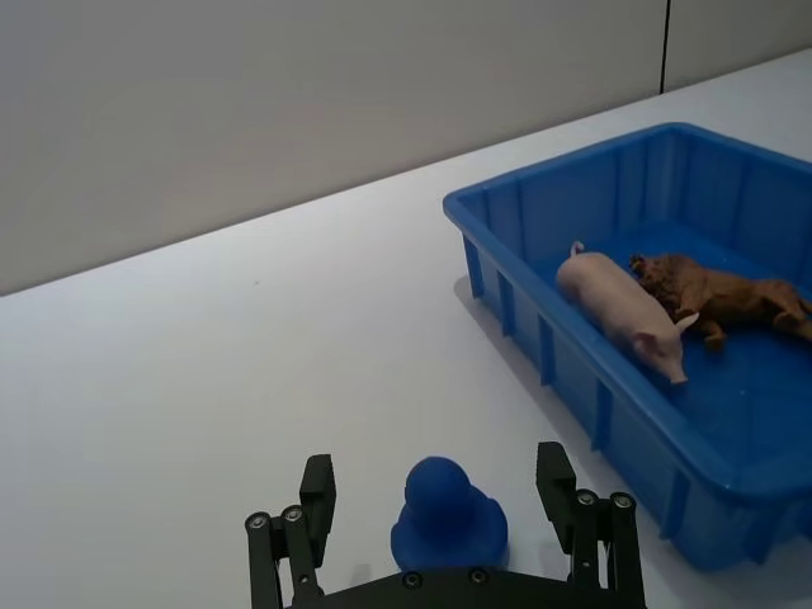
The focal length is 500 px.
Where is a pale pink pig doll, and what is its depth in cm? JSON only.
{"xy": [632, 320], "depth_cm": 22.9}
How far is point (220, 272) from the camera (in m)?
0.446
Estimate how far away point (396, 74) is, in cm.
50.6
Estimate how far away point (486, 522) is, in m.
0.188
